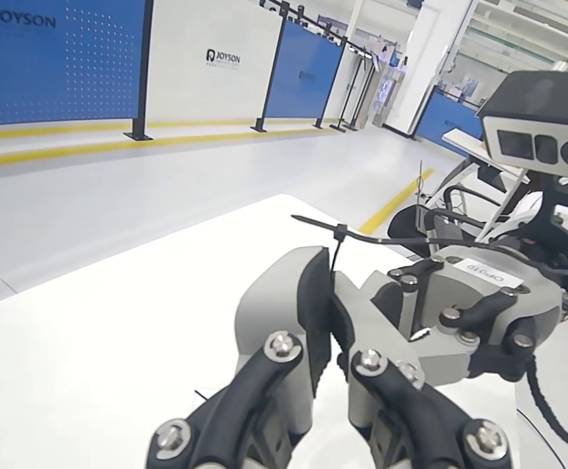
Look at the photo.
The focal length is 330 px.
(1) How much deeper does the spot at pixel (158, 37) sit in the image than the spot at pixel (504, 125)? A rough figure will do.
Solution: ~2.1 meters
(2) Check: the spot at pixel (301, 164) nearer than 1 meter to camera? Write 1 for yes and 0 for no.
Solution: 0
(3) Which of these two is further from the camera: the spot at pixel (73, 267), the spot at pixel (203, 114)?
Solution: the spot at pixel (203, 114)
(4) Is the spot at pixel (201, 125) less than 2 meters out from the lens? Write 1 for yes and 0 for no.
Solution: 0
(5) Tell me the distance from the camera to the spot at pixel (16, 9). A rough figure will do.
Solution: ~1.6 meters
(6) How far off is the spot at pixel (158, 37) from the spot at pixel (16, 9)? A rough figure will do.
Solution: ~0.8 meters
